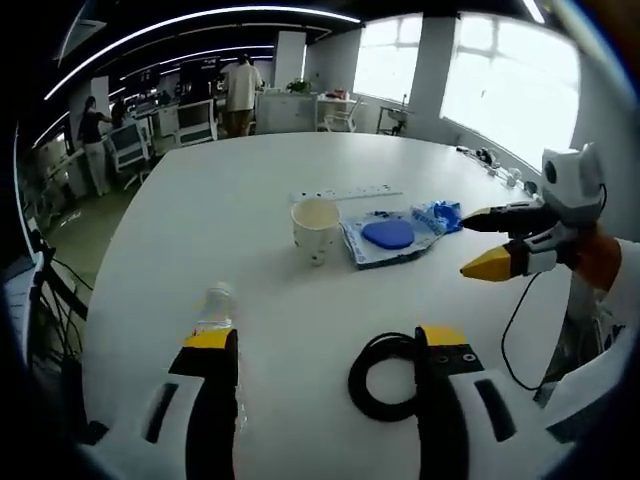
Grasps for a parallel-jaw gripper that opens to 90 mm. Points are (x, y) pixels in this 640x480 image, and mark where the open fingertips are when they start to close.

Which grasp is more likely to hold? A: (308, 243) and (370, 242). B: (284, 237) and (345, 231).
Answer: B

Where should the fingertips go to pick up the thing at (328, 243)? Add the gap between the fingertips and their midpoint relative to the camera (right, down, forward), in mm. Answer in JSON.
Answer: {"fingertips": [[283, 226], [344, 231]], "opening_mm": 88, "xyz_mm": [-17, -13, 300]}

